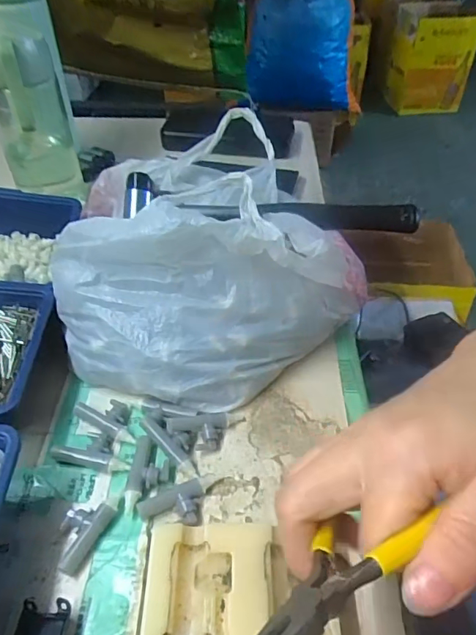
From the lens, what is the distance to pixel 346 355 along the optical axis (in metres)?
0.36

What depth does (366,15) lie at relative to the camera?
73.92 inches

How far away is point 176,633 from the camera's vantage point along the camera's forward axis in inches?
8.68

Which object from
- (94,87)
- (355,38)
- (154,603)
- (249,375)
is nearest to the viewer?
(154,603)

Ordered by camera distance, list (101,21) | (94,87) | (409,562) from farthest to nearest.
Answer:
(94,87) → (101,21) → (409,562)

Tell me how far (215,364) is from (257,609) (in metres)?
0.14

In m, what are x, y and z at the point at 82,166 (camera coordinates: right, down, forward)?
(-0.170, -0.166, 0.531)

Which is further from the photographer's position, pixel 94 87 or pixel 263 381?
pixel 94 87

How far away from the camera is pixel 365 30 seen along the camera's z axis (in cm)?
192.8

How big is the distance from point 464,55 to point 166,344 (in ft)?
8.28

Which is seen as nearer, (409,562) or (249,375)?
(409,562)

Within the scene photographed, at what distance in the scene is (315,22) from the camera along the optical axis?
1.72m

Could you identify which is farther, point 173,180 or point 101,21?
point 101,21

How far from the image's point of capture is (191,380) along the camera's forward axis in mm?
312

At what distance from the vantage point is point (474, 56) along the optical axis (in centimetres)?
226.7

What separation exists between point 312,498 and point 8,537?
18.1cm

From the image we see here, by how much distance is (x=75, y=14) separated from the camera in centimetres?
68.2

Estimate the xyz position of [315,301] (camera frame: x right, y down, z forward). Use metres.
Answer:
(0.053, -0.011, 0.331)

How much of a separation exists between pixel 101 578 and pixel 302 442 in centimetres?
13.7

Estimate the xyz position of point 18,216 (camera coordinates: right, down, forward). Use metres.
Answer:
(-0.191, -0.088, 0.423)

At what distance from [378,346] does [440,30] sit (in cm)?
174.4

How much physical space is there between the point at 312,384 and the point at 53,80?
1.144 feet

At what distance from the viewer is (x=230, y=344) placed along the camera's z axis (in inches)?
12.29
